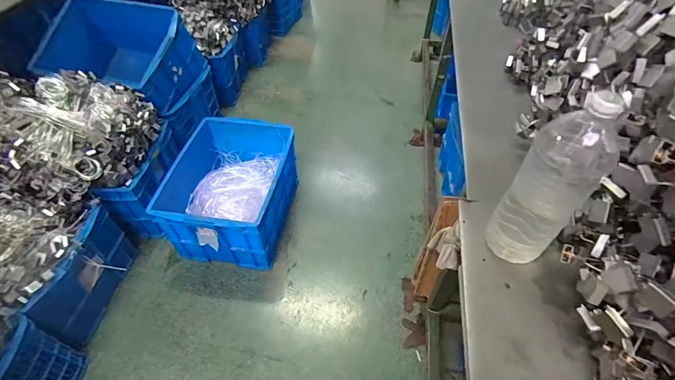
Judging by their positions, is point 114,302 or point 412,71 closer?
point 114,302

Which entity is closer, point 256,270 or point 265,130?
point 256,270

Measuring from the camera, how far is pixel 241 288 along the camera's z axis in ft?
4.51

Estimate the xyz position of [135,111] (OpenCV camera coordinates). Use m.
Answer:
(-0.743, -0.290, 1.300)

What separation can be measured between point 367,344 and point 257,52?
1.80 m

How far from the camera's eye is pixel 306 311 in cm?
131.7

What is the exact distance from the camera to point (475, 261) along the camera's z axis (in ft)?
2.06

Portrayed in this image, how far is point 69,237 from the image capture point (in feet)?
3.74

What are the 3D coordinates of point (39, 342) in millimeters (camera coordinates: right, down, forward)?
(-861, 440, 1019)

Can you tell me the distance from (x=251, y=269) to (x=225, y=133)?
0.61 metres

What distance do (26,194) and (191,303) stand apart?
66.8cm

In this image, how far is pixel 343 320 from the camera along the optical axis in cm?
130.4

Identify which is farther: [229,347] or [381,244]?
[381,244]

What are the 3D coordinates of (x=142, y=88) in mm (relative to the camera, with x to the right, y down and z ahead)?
(-751, -393, 1360)

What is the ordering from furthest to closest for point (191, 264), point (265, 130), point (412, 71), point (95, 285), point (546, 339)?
point (412, 71) > point (265, 130) > point (191, 264) > point (95, 285) > point (546, 339)

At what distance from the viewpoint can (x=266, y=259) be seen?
4.502 ft

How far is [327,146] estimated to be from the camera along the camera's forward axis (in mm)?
2036

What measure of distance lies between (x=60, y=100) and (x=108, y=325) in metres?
0.81

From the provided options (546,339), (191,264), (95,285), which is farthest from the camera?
(191,264)

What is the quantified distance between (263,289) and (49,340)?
2.159ft

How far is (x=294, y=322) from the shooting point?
129.3 centimetres

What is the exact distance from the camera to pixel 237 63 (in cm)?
204.9
